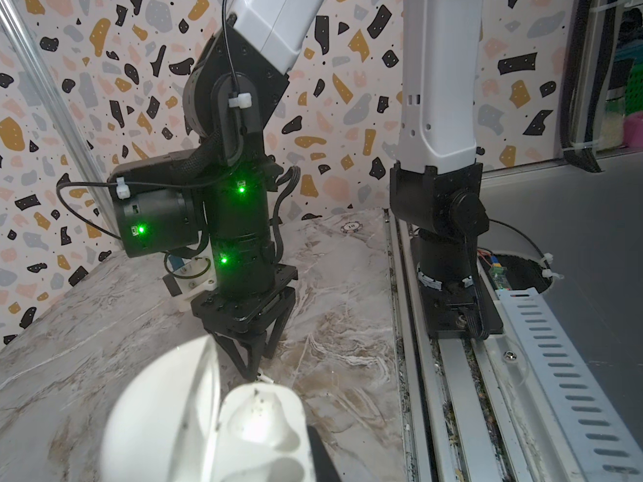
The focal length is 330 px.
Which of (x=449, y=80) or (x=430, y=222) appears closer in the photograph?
(x=449, y=80)

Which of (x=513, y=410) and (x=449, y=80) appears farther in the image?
(x=449, y=80)

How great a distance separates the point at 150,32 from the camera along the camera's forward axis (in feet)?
2.154

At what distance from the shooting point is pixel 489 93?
0.662 meters

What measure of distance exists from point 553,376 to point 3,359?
79.4cm

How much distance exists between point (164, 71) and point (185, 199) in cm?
59.8

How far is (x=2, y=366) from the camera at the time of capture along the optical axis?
46.8 cm

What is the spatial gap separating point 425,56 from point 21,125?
2.654 ft

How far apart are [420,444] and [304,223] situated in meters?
0.472

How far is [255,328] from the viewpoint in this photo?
28.0cm

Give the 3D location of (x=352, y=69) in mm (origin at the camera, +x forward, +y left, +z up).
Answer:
(665, -50, 301)

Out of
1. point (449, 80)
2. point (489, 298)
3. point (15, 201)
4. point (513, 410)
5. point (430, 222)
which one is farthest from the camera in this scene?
point (15, 201)

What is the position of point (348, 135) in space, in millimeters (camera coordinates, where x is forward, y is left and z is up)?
(717, -47, 201)

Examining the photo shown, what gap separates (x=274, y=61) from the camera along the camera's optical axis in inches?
9.30

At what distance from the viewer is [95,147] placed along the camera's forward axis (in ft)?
2.498

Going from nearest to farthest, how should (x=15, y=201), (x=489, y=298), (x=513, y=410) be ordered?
(x=513, y=410) < (x=489, y=298) < (x=15, y=201)

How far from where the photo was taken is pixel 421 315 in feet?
1.361

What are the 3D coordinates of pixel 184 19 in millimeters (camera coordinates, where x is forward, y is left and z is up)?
(647, 280, 417)

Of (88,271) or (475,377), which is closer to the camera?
(475,377)

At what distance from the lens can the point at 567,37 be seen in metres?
0.626

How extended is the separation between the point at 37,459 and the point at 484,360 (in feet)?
1.631

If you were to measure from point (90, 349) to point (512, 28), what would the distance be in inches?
33.04

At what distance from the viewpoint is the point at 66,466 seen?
0.980 feet
